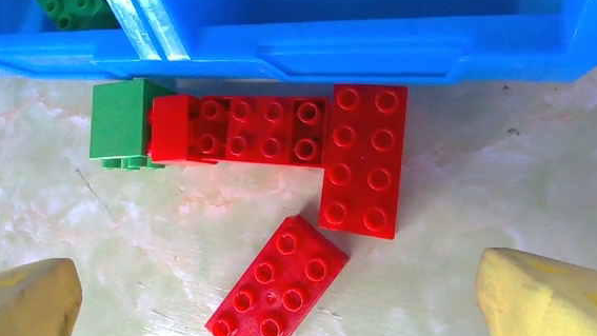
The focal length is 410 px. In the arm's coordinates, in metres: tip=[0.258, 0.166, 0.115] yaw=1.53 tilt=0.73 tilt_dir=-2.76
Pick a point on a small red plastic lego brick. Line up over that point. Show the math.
Small red plastic lego brick: at (298, 264)
Spot straight below the gripper: (353, 238)
Offset right in the image ≈ -0.021 m
Offset up in the image ≈ -0.010 m
Image right, in the arm's axes = (cos(yaw), sin(yaw)) = (cos(1.53), sin(1.53)) = (0.041, 0.999)
Image up, in the arm's axes = (-sin(yaw), cos(yaw)) = (-0.999, 0.041)
Move = offset right × image right + offset up × image up = -0.021 × (0.041, 0.999) + (-0.010) × (-0.999, 0.041) = (0.009, -0.021) m
New position = tip + move = (0.258, 0.166) + (0.009, -0.021) = (0.267, 0.145) m
Length of the move = √(0.009² + (-0.021)²) = 0.023 m
Lined up before moving (within 0.02 m)? 0.023 ≥ 0.02, so no
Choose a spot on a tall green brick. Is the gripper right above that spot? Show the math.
Tall green brick: at (120, 125)
Spot straight below the gripper: (353, 238)
Offset right in the image ≈ -0.105 m
Offset up in the image ≈ 0.055 m
Image right, in the arm's axes = (cos(yaw), sin(yaw)) = (cos(1.53), sin(1.53)) = (0.041, 0.999)
Image up, in the arm's axes = (-sin(yaw), cos(yaw)) = (-0.999, 0.041)
Move = offset right × image right + offset up × image up = -0.105 × (0.041, 0.999) + 0.055 × (-0.999, 0.041) = (-0.059, -0.103) m
New position = tip + move = (0.258, 0.166) + (-0.059, -0.103) = (0.199, 0.063) m
Length of the move = √((-0.059)² + (-0.103)²) = 0.119 m
Lined up (within 0.02 m)? 0.119 ≥ 0.02, so no
